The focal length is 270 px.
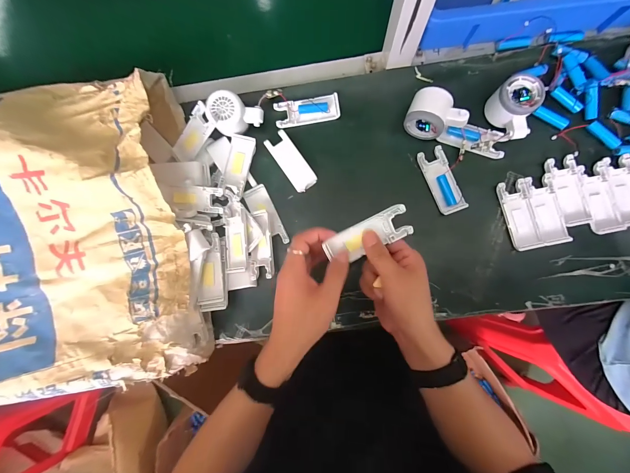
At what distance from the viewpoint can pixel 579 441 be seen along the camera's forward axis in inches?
44.88

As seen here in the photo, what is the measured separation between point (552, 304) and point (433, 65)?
0.411 metres

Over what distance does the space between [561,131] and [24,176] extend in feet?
2.567

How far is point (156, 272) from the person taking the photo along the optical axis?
39.2 centimetres

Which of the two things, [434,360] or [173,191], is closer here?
[434,360]

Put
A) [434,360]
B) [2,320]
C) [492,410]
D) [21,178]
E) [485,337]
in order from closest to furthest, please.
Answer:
[434,360], [492,410], [21,178], [2,320], [485,337]

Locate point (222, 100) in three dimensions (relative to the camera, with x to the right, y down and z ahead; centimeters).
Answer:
(-14.1, -20.6, 41.2)

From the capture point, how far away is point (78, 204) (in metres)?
0.384

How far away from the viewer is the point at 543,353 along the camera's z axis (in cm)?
71.9

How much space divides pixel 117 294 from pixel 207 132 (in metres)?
0.280

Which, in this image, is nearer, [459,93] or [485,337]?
[459,93]

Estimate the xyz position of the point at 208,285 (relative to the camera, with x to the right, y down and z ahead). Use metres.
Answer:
(-0.162, 0.075, 0.414)

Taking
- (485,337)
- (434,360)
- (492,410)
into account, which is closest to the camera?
(434,360)

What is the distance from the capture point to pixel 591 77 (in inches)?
16.42

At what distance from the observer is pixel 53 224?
0.393 metres

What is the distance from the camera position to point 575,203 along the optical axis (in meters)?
0.413

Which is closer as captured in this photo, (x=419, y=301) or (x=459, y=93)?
(x=419, y=301)

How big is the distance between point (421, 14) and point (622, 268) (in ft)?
1.524

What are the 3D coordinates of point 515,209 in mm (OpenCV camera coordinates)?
(309, -42, 418)

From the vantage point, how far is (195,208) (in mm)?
423

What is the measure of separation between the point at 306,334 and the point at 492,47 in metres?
0.541

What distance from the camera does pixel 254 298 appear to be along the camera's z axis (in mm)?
429
